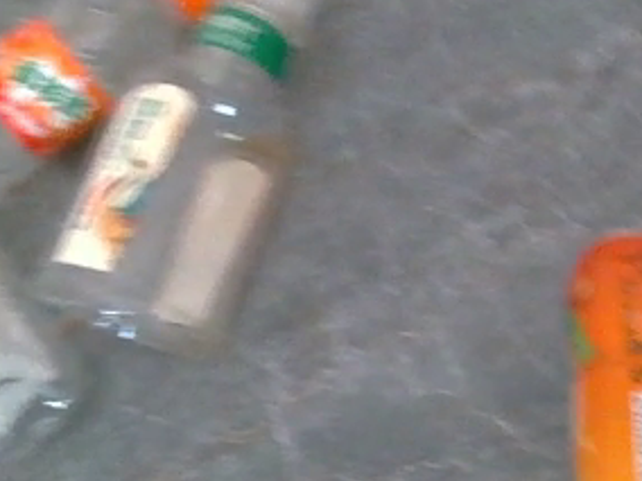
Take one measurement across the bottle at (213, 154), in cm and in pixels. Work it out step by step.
Actual size ≈ 7.0 cm
Edge pixels: (116, 112), (284, 186)
Size in pixels = √((284 − 116)² + (186 − 112)²) = 184 px
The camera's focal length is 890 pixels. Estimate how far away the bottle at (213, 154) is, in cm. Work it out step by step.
Distance from the camera = focal length × actual size ÷ size in pixels = 890 × 7.0 ÷ 184 = 33.9 cm
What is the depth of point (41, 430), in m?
0.367
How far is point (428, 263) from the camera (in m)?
0.333
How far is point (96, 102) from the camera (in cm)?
39.3
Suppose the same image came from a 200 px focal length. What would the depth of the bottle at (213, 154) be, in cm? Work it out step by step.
Distance from the camera = focal length × actual size ÷ size in pixels = 200 × 7.0 ÷ 184 = 7.6 cm
